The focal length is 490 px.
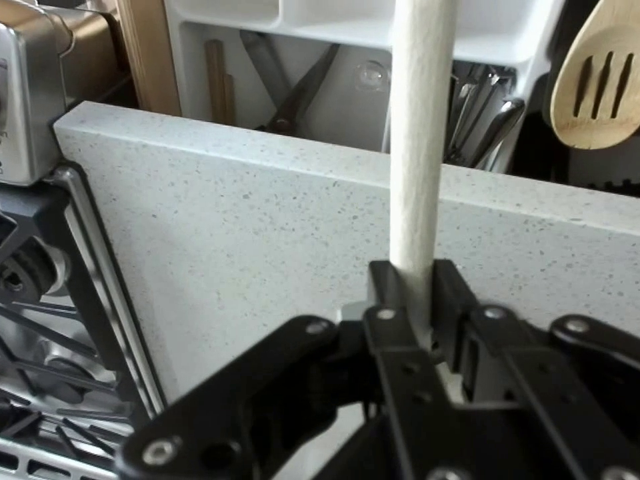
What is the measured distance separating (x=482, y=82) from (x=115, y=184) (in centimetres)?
29.0

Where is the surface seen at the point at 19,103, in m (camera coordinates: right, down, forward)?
(-0.201, -0.092, 0.327)

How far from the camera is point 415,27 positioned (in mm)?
123

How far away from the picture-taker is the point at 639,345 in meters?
0.114

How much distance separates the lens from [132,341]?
0.493 meters

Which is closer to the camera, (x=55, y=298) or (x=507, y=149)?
(x=507, y=149)

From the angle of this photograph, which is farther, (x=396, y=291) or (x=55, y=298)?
(x=55, y=298)

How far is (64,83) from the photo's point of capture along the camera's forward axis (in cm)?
35.6

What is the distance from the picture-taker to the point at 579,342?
116 millimetres

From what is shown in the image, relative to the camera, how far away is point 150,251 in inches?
16.45

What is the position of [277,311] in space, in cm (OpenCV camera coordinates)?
(-3.8, 6.3, 42.8)

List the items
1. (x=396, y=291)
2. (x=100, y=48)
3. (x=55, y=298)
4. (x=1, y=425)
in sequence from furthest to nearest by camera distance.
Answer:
(x=1, y=425)
(x=55, y=298)
(x=100, y=48)
(x=396, y=291)

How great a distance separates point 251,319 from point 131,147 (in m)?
0.187

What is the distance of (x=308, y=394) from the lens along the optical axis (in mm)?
120

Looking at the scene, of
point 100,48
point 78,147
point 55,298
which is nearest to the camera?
point 78,147

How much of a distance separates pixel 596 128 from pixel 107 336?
445 mm

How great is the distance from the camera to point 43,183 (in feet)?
1.215

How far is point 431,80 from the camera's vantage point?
0.128 m

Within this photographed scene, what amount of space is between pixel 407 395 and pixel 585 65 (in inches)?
12.17

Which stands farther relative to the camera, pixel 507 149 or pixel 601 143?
pixel 507 149

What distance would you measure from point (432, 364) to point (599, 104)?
306 millimetres

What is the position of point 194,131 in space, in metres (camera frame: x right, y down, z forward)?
(-0.089, -0.077, 0.347)

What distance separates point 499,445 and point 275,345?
5.1 centimetres
